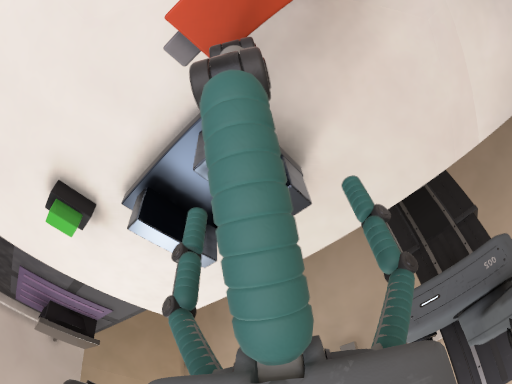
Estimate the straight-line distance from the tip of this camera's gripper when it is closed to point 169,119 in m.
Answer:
0.14

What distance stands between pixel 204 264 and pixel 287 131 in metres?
0.20

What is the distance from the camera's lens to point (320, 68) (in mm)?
237

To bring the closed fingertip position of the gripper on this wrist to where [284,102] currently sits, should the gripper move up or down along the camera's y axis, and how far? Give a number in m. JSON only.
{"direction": "up", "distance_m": 0.074}

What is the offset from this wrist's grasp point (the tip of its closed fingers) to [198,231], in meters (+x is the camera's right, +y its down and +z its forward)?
(-0.047, 0.051, 0.006)

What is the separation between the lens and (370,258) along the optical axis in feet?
4.83

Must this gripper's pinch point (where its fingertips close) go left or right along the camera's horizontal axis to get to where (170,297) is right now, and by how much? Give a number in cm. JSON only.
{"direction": "left", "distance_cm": 5.8}

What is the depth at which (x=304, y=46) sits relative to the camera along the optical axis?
220 mm

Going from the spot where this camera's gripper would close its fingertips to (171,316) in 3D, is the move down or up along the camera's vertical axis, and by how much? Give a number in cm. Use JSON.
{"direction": "down", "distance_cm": 9.5}

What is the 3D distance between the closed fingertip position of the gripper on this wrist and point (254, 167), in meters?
0.13

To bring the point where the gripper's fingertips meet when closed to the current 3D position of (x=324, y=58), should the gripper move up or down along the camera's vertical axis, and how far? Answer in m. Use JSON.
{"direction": "up", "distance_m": 0.115}

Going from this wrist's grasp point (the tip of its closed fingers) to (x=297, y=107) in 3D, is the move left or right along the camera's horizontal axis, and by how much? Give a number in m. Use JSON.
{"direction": "right", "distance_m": 0.040}

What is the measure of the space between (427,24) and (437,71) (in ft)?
0.21

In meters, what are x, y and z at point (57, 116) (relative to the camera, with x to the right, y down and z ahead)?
(-0.238, -0.091, 0.232)

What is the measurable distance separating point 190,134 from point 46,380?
129.5 cm

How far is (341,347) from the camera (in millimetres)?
1182

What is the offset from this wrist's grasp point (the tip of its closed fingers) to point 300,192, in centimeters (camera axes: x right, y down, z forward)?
(3.9, 2.2, 8.0)

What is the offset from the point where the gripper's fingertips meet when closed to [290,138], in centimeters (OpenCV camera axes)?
(3.5, -4.1, 11.9)

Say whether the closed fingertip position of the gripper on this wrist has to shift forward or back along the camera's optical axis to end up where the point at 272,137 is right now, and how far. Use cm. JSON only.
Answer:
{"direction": "back", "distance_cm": 12.5}

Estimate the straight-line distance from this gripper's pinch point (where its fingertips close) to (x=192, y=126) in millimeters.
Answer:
112
